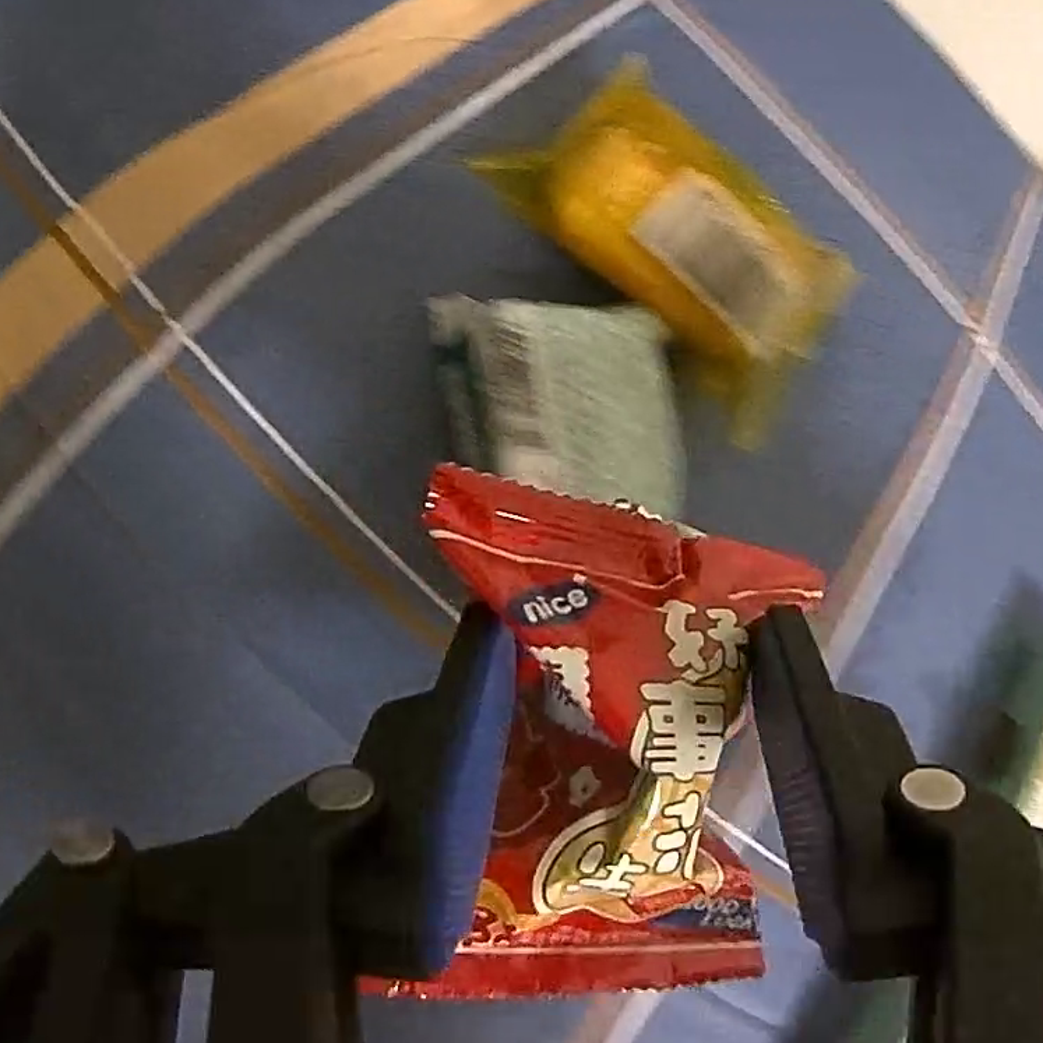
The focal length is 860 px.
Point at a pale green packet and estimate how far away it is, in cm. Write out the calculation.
Position in the image: (566, 388)
Edges: (443, 399), (677, 413)
Span in pixels = √((677 - 443)² + (413 - 399)²) = 234 px
Actual span ≈ 6.1 cm
Depth = focal length · actual span / span in pixels = 860 · 6.1 / 234 = 22.4 cm
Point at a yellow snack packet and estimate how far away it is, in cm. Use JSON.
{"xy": [677, 256], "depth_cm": 22.4}
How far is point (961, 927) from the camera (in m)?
0.055
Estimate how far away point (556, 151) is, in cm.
23.1
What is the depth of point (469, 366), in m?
0.210
